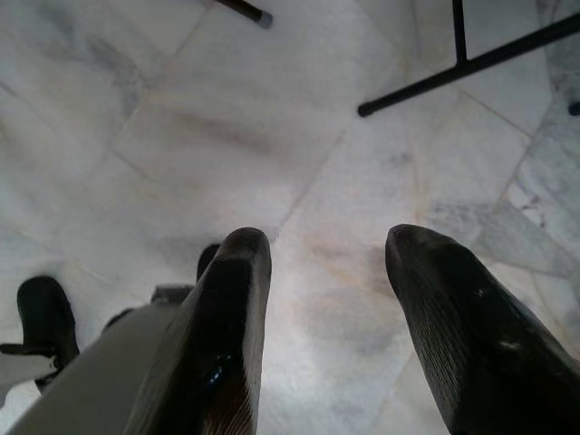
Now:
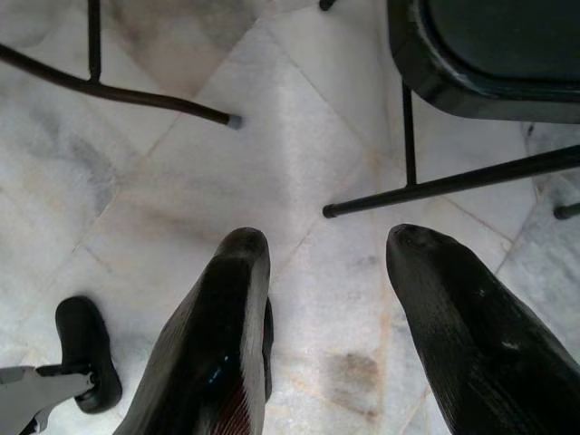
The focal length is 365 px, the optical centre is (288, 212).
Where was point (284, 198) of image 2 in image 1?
[317, 98]
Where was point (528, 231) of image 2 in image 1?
[546, 127]
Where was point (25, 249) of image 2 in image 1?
[50, 157]
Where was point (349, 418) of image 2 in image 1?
[390, 305]
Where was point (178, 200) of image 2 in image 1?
[211, 102]
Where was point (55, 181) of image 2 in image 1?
[76, 84]
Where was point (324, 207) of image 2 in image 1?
[360, 105]
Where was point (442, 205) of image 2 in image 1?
[468, 104]
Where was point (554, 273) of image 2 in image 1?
[568, 165]
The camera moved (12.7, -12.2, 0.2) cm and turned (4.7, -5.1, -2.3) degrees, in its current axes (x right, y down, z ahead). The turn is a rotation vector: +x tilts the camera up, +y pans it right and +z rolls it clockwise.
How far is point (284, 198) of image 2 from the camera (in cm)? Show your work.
Match in image 1: (317, 98)
Lens distortion: small
Without the rotation = (317, 98) rotated by (-4.7, 5.1, 2.3) degrees = (353, 131)
Disparity in x = 353 - 284 = 69 px
Pixels from centre = 353 - 288 = 65 px
Depth = (focal length * move right - pixels from centre * move ahead) / disparity = (365 * 12.7 - 65 * 0.2) / 69 = (4635.5 - 13) / 69 = 4622.5 / 69 = 67.0 cm
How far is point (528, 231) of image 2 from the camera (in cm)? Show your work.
Match in image 1: (546, 127)
Lens distortion: small
Without the rotation = (546, 127) rotated by (-4.7, 5.1, 2.3) degrees = (597, 165)
Disparity in x = 597 - 528 = 69 px
Pixels from centre = 597 - 288 = 309 px
Depth = (focal length * move right - pixels from centre * move ahead) / disparity = (365 * 12.7 - 309 * 0.2) / 69 = (4635.5 - 61.8) / 69 = 4573.7 / 69 = 66.3 cm
